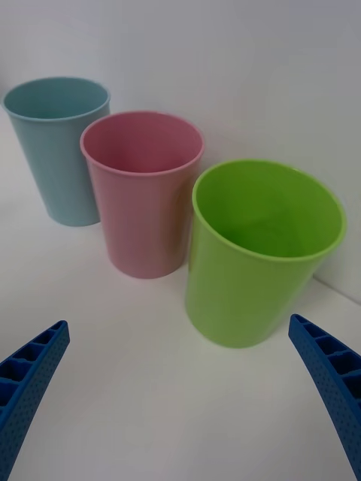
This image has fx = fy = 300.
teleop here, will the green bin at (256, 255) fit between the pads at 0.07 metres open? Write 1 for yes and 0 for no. 0
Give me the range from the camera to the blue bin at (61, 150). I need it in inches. 17.9
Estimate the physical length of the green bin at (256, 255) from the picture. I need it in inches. 10.1
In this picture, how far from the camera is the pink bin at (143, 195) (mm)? 377
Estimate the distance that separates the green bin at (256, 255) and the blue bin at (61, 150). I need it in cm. 35.0
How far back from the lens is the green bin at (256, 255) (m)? 0.267
